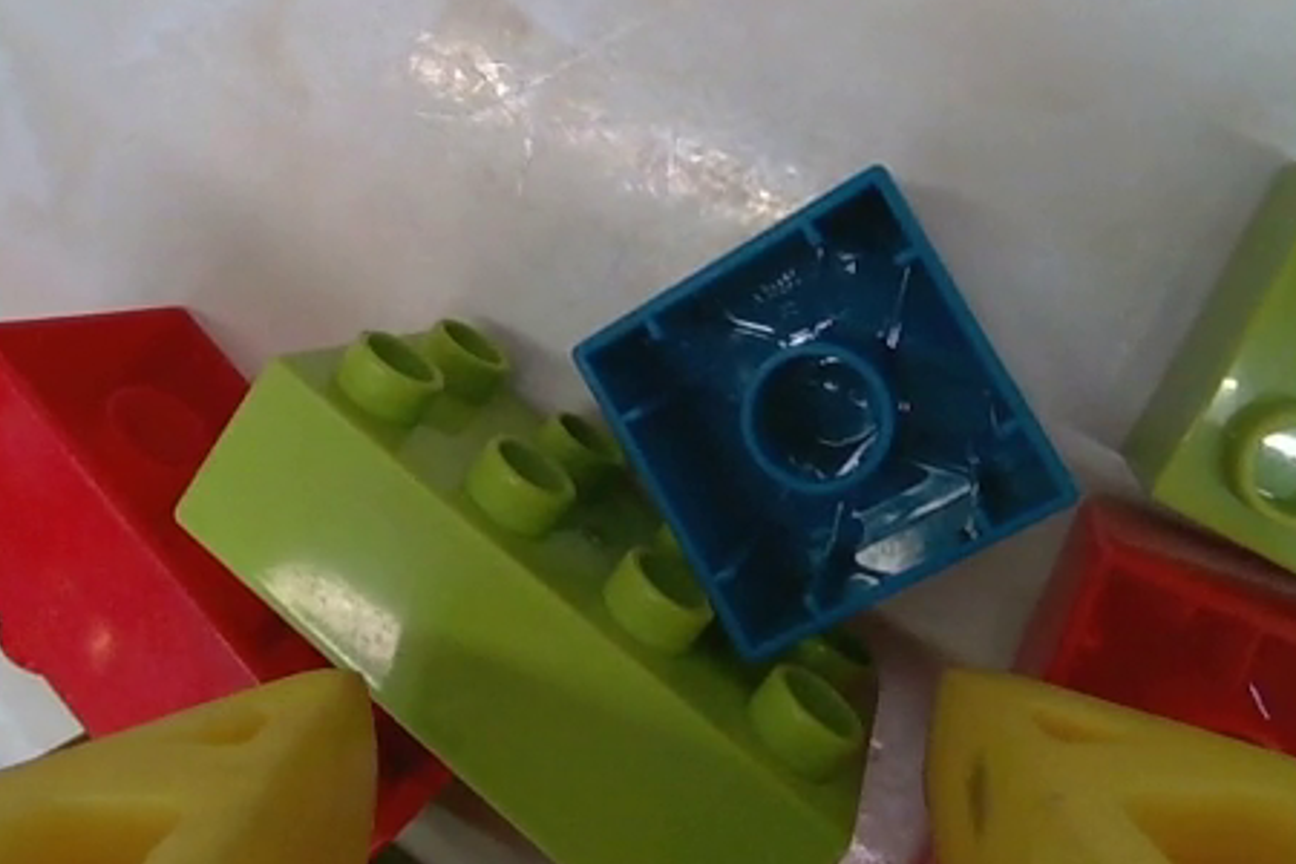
- Depth to the small blue lego located at 825,424, please.
- 101 millimeters.
- Looking at the picture, what's the actual width of the small blue lego located at 825,424?
- 31 millimeters.
- I'd like to know the distance between the yellow-green lego located at 459,540 and the small blue lego located at 825,424.
- 33 millimeters.
